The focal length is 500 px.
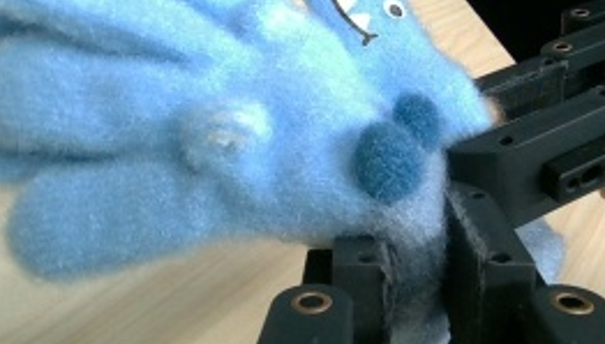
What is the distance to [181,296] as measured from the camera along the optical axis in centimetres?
21.7

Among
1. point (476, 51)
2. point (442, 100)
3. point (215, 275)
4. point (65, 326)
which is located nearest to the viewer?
point (442, 100)

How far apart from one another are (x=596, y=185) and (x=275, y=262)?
0.548ft

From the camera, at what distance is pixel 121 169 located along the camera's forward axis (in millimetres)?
96

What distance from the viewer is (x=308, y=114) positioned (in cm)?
9.5

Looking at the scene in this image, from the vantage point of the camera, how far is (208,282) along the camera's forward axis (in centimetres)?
22.6

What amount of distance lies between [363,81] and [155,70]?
0.130 ft

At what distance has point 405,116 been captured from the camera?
0.097 m

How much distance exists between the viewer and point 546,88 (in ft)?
0.403

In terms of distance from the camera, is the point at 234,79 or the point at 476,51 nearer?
the point at 234,79

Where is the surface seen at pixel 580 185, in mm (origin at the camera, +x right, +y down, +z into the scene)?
(62, 3, 104)

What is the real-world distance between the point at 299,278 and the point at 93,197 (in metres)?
0.166

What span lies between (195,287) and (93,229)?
0.136 metres

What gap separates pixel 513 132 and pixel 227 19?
0.208ft

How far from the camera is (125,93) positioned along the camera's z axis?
3.81 inches

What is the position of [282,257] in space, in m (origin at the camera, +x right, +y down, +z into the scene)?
(-0.009, 0.042, 0.250)

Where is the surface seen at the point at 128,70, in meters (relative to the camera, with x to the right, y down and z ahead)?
(-0.032, -0.019, 0.099)

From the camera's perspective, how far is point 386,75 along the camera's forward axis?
0.105 m

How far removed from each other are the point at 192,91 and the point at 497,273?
65 millimetres

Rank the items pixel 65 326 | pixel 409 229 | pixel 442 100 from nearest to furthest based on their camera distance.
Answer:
pixel 409 229, pixel 442 100, pixel 65 326

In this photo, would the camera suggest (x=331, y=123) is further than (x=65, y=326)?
No

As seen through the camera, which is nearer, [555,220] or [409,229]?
[409,229]

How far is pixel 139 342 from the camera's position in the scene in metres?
0.199
